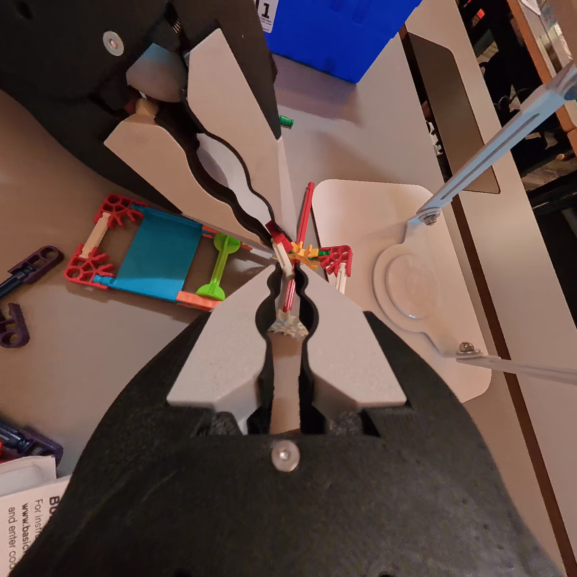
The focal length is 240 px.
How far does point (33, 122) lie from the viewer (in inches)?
6.19

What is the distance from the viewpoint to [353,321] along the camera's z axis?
3.54 inches

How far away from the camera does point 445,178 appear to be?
0.309 metres

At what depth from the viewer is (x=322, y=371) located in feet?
0.234

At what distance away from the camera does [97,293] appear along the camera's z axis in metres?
0.149

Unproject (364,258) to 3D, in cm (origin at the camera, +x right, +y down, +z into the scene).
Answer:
(7.0, -2.8, 22.5)

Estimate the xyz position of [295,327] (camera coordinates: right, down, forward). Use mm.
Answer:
(5, 28, 175)

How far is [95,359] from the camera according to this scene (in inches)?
5.55

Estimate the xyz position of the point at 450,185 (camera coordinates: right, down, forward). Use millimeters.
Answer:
(131, -84, 197)

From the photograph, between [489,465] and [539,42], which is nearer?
[489,465]

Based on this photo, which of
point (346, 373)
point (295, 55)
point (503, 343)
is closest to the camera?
point (346, 373)

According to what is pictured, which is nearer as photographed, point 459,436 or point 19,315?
point 459,436

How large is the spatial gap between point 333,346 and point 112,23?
4.96 inches

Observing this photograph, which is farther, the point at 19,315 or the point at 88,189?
the point at 88,189

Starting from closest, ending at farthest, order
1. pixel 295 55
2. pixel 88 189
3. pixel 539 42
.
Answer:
1. pixel 88 189
2. pixel 295 55
3. pixel 539 42

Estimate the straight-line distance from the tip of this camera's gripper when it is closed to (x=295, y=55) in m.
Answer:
0.246

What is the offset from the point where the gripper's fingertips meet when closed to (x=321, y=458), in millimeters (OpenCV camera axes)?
(6, 49, -103)

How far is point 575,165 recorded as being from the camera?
8.113ft

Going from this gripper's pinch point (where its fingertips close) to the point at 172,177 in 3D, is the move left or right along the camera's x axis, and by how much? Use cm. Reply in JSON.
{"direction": "left", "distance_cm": 5.6}

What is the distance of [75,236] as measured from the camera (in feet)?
0.496

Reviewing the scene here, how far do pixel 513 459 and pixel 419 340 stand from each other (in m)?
0.154

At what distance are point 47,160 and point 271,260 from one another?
0.516 feet

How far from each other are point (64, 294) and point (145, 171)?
0.093 metres

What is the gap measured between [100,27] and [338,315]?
12.4 centimetres

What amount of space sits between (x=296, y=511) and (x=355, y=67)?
0.362 m

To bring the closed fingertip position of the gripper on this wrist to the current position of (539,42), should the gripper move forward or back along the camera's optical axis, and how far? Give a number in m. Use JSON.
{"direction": "forward", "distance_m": 0.979}

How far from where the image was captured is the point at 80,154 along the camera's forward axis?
0.103 m
